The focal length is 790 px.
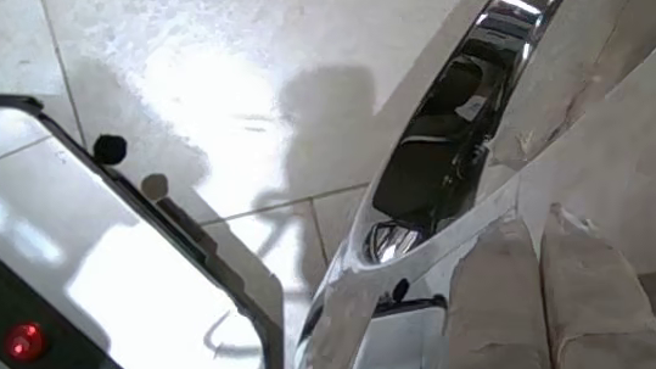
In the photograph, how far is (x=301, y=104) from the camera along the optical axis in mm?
878

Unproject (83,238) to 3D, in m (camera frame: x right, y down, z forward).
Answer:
(-0.174, 0.041, 0.610)

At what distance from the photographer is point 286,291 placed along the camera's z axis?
2.846 feet

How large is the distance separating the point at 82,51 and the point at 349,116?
10.82 inches

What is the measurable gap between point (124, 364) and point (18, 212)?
0.432 ft

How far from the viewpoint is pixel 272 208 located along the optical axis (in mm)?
871

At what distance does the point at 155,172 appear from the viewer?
86.7 centimetres

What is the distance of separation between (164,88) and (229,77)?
2.60 inches

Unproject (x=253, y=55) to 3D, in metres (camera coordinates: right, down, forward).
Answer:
(-0.074, -0.134, 0.878)

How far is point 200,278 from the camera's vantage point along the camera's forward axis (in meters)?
0.61

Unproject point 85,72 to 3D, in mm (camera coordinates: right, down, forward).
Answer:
(-238, -110, 867)

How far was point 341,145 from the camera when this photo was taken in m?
0.88

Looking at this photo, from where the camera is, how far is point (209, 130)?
0.87m

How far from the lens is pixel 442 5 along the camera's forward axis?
892 millimetres

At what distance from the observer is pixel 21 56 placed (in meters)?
0.86
